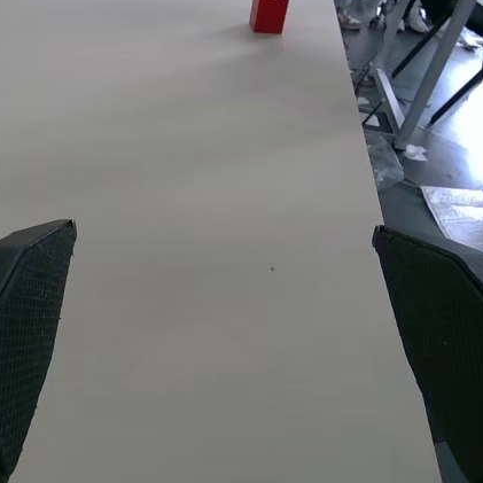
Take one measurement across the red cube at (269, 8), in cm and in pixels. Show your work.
Real span ≈ 3.5 cm
Edges: (251, 6), (286, 11)
Span in pixels = √((286 − 251)² + (11 − 6)²) = 35 px
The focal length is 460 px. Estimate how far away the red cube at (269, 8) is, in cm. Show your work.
Distance from the camera = focal length × real span ÷ span in pixels = 460 × 3.5 ÷ 35 = 46.0 cm
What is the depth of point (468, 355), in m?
0.068
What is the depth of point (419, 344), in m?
0.082
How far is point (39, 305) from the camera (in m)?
0.079
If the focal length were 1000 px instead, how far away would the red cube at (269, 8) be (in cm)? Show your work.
Distance from the camera = focal length × real span ÷ span in pixels = 1000 × 3.5 ÷ 35 = 100.0 cm
